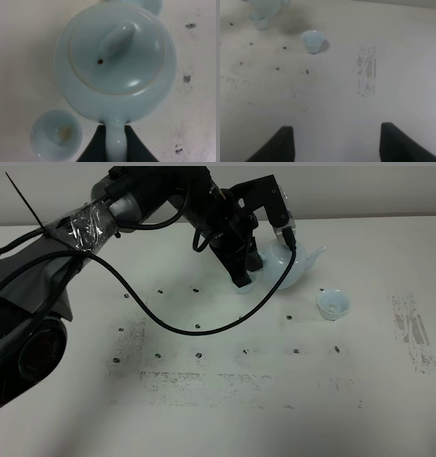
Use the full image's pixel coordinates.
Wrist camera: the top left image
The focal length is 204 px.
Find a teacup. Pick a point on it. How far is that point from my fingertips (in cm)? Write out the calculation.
Where the fingertips would meet: pixel (115, 132), depth ≈ 12.4 cm
Teacup: pixel (55, 135), depth ≈ 24.8 cm
Forward = object depth - fingertip depth = 24.8 - 12.4 = 12.4 cm
Right of the fingertips ≈ -6.9 cm
Down from the fingertips ≈ 3.3 cm
Total distance = √(forward² + right² + down²) = √(12.4² + (-6.9)² + 3.3²) = 14.6 cm
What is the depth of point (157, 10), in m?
0.245
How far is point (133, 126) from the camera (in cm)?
25.8
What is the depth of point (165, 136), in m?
0.254
